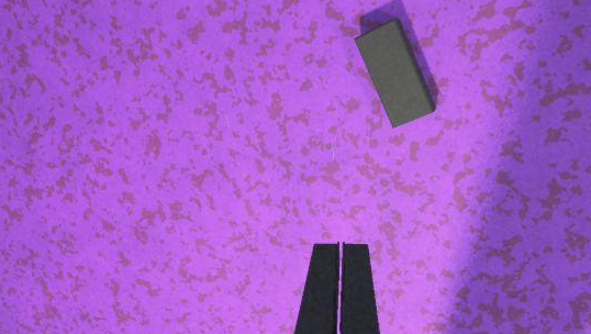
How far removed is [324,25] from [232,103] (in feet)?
0.381

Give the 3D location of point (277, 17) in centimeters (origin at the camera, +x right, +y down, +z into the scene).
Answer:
(-1.4, -12.8, 40.1)

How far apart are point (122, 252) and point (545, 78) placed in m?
0.477

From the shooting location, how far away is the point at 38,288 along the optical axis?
640mm

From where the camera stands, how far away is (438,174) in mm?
387

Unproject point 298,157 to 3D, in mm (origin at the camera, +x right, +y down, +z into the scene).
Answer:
(3, -9, 435)

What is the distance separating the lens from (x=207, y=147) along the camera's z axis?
0.470m

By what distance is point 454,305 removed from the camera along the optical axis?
0.419 metres

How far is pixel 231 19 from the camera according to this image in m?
0.418

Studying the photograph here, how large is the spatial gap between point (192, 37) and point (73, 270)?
1.133 ft

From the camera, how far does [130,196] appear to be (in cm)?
52.9

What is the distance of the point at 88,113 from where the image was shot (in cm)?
51.5

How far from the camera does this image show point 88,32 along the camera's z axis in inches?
18.97
